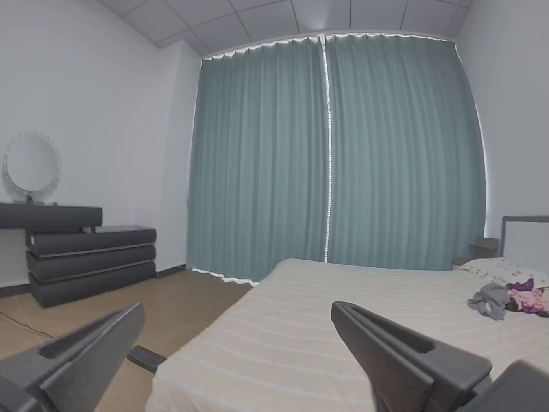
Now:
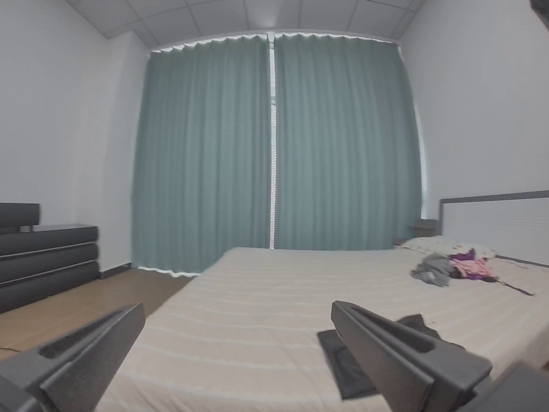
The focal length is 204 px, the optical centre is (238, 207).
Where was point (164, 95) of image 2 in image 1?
[219, 103]
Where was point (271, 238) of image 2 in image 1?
[326, 251]
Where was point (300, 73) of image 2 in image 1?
[355, 76]
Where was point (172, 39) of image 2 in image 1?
[223, 46]
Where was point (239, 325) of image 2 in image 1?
[290, 349]
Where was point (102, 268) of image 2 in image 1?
[158, 268]
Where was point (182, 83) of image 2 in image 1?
[235, 90]
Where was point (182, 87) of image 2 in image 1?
[236, 94]
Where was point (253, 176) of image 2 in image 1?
[309, 185]
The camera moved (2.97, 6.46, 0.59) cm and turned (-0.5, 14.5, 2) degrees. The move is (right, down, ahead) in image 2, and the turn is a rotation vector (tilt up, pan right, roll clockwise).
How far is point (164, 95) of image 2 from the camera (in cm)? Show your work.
Match in image 1: (219, 103)
Lens distortion: too large to triangulate
Depth by eye ≈ 222.6 cm
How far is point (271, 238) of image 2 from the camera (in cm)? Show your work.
Match in image 1: (326, 251)
Lens distortion: small
With the camera's turn undone = (326, 251) rotated by (0.5, -14.5, -2) degrees = (271, 244)
Disparity in y = 244 - 238 = 6 px, too small to triangulate
Depth by eye ≈ 200.7 cm
